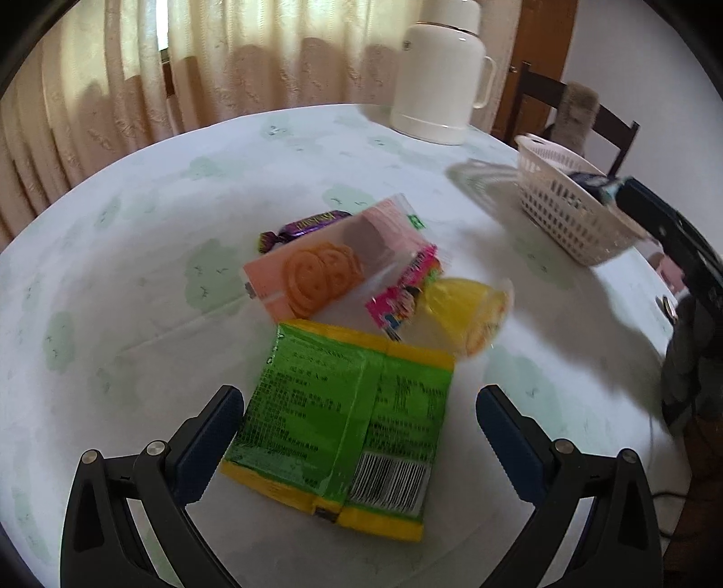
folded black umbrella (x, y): Not in view
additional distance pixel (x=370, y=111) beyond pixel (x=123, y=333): 25 cm
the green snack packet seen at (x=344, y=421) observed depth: 11 cm
